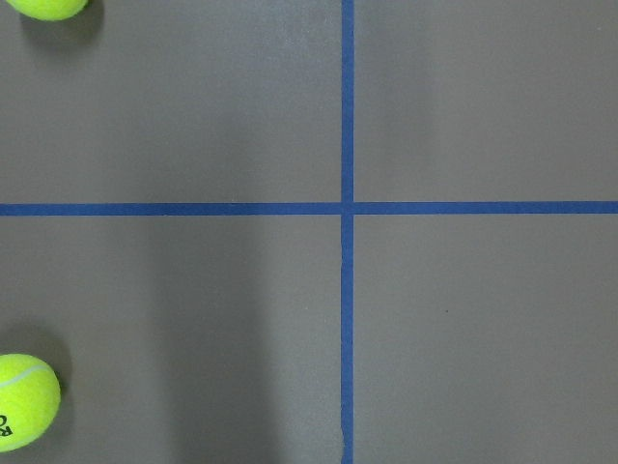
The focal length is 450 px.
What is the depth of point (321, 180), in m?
0.363
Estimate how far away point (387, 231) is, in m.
0.364
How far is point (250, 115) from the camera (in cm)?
36.2
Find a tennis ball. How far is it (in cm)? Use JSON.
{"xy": [29, 382], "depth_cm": 32.6}
